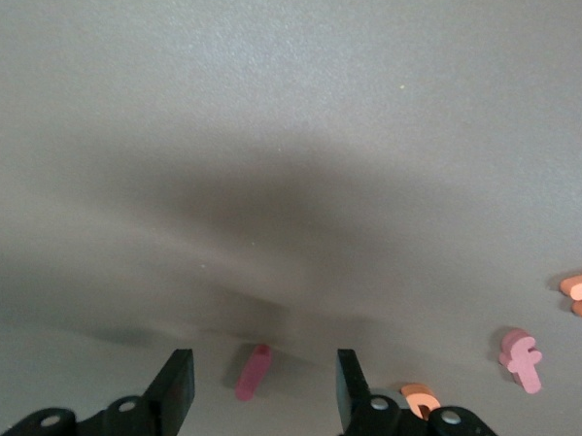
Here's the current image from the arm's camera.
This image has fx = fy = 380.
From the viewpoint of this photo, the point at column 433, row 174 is 6.3 inches away.
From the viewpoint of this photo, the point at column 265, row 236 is 6.5 inches away.
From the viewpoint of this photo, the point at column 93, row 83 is 5.7 inches away.
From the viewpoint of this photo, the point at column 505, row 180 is 6.4 inches away.
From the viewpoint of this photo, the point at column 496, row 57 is 5.9 inches away.
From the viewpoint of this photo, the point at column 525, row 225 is 6.6 inches away.
